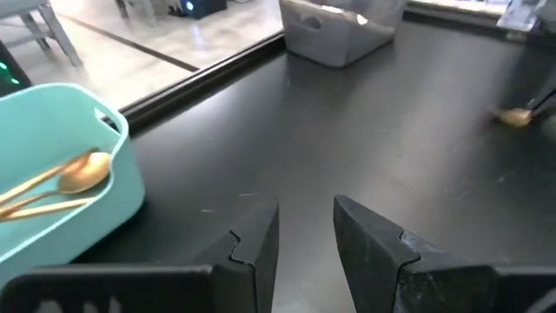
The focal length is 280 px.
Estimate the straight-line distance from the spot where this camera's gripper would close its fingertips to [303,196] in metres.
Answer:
0.152

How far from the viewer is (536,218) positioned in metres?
0.232

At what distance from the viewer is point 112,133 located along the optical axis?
0.865 feet

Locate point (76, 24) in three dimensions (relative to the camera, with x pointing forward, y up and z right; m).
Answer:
(3.133, 1.513, -2.294)

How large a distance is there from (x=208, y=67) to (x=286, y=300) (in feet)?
1.105

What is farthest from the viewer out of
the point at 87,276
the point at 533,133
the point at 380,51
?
the point at 380,51

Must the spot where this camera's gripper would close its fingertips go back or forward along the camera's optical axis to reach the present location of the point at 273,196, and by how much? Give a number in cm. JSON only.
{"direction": "forward", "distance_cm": 15.3}

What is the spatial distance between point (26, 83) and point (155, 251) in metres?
2.602

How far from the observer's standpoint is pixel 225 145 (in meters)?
0.316

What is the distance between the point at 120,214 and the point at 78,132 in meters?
0.121

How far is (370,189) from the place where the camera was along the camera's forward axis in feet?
0.859

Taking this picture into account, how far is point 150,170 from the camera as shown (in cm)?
29.4

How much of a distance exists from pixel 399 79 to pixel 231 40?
8.262 feet

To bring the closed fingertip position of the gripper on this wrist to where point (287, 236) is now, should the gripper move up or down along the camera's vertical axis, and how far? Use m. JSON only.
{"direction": "down", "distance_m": 0.045}

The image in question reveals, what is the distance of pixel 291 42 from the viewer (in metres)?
0.463

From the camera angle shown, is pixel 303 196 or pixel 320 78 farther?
pixel 320 78

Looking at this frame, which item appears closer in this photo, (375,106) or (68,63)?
(375,106)

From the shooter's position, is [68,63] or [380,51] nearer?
[380,51]

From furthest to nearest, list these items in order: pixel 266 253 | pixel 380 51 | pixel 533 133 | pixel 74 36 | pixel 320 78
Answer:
pixel 74 36 → pixel 380 51 → pixel 320 78 → pixel 533 133 → pixel 266 253

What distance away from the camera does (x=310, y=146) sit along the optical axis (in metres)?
0.309

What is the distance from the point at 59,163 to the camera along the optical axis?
29.4cm

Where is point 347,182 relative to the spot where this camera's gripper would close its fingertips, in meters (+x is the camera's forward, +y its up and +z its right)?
(0.161, -0.003, 0.054)

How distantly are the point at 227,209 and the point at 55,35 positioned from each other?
2904 millimetres

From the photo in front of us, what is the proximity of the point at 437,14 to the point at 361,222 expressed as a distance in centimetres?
62.7

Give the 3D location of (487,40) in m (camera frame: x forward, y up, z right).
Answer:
(0.479, 0.205, 0.356)

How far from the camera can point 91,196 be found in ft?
0.886

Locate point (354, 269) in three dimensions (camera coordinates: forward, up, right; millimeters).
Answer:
(84, -33, 22)
